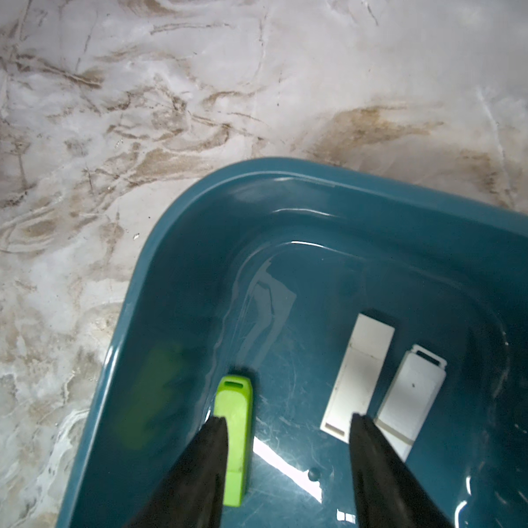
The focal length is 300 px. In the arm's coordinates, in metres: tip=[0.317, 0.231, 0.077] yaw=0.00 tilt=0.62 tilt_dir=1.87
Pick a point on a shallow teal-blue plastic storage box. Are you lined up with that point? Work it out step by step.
Shallow teal-blue plastic storage box: at (331, 183)
Going straight down, the gripper lands at: (315, 384)
Gap right in the picture ≈ 0.014 m
Gap up in the picture ≈ 0.073 m
Picture right, in the arm's axes = (cos(yaw), sin(yaw)) = (cos(0.00), sin(0.00)) = (1.000, 0.000)
Picture up, in the arm's axes = (-sin(yaw), cos(yaw)) = (0.000, 1.000)
Move = gap right · picture right + gap up · picture up = 0.014 · (1.000, 0.000) + 0.073 · (0.000, 1.000) = (0.014, 0.073) m
New position = tip + move = (0.317, 0.231) + (0.014, 0.073) = (0.331, 0.304) m
Distance to move = √(0.014² + 0.073²) = 0.074 m
Lined up (within 0.02 m)? 0.074 ≥ 0.02, so no
